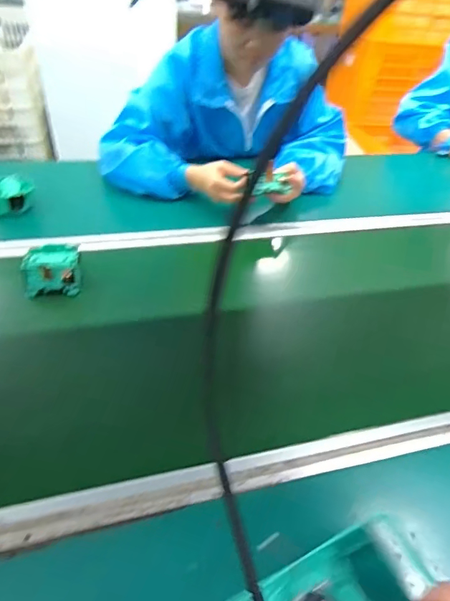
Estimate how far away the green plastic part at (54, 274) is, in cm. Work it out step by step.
Edge pixels: (20, 270), (79, 270)
True span ≈ 9.3 cm
Apparent span = 79 − 20 = 59 px
Focal length ≈ 410 px
Distance from the camera = focal length × true span ÷ apparent span = 410 × 9.3 ÷ 59 = 64.6 cm
